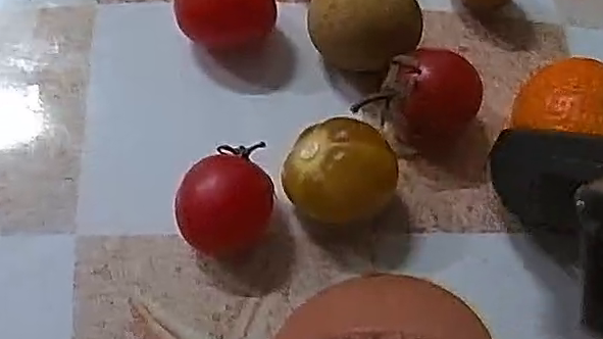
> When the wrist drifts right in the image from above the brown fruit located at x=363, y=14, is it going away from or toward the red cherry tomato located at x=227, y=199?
away from
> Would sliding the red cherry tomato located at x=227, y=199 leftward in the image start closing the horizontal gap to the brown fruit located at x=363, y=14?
no
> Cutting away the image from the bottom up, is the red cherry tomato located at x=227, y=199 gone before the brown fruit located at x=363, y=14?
yes
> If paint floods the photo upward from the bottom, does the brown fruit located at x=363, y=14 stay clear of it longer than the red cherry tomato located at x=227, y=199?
yes
